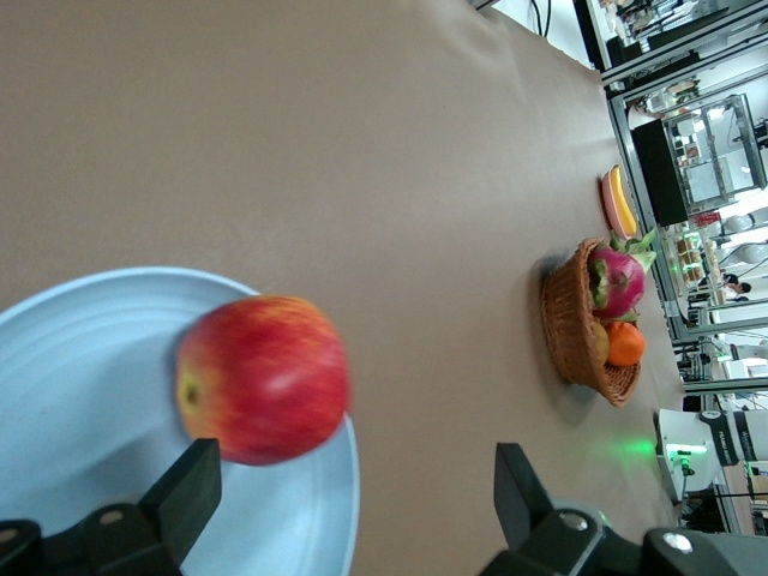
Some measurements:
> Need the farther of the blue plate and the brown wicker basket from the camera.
brown wicker basket
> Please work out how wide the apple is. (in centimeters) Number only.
7.3
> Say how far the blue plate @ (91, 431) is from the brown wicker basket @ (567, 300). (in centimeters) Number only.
55.0
